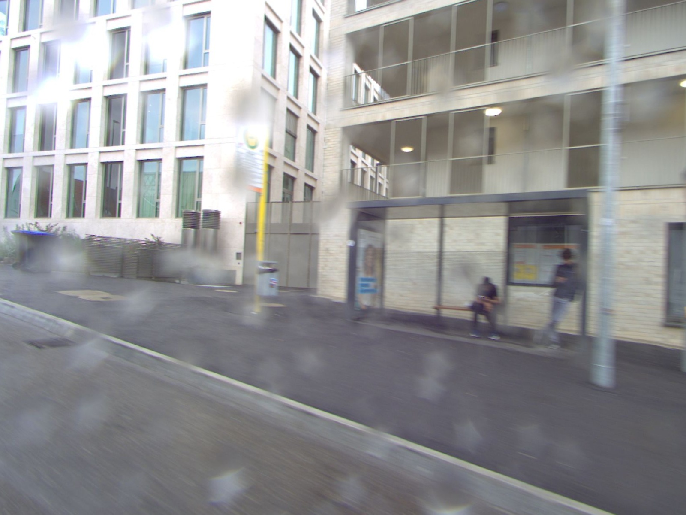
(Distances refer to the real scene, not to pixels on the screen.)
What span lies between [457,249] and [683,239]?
18.1 feet

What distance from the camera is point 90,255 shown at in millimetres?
13634

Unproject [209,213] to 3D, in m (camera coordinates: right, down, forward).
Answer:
(-6.47, -2.03, 20.91)

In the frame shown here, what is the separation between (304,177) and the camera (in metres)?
27.5

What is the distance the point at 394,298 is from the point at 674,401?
763 cm

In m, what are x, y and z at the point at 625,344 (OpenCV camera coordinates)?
(5.88, 1.74, 8.48)

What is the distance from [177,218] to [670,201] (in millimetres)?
21890

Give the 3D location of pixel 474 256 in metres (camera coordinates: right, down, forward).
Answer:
(2.92, -0.01, 9.25)

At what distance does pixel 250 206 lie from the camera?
21861 mm

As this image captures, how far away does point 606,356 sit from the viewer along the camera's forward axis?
5.32 m

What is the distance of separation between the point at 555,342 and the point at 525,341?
0.61m

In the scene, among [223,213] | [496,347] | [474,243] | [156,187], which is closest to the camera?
[496,347]

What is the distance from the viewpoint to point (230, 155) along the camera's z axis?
2217 centimetres

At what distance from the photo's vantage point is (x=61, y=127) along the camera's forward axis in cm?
2666

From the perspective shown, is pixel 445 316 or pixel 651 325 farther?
pixel 445 316

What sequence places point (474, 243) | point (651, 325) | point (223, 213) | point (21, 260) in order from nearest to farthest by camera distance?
point (651, 325)
point (474, 243)
point (21, 260)
point (223, 213)

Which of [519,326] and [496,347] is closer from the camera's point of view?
[496,347]

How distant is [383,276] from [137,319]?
17.8 feet

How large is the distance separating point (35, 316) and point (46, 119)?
87.7ft

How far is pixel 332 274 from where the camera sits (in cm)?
1333

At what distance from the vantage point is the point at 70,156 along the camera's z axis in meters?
26.4

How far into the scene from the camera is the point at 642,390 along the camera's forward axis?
5.38m

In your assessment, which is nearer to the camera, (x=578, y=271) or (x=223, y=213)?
(x=578, y=271)
